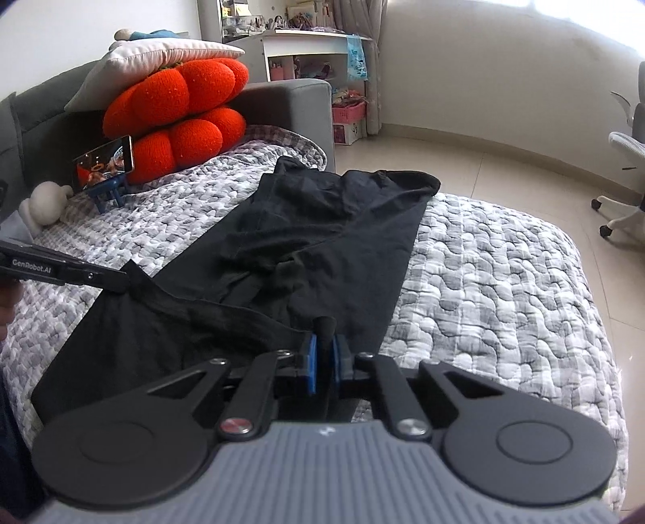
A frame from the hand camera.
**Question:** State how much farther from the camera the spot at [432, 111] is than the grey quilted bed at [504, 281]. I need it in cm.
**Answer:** 159.0 centimetres

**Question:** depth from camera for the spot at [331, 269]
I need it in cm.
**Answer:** 26.4 centimetres

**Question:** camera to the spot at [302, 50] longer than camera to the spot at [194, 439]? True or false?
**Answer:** True

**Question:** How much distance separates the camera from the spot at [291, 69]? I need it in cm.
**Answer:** 154.1 centimetres

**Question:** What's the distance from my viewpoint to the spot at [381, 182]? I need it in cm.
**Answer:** 38.2 centimetres

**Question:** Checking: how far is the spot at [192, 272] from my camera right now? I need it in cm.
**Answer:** 28.2 centimetres

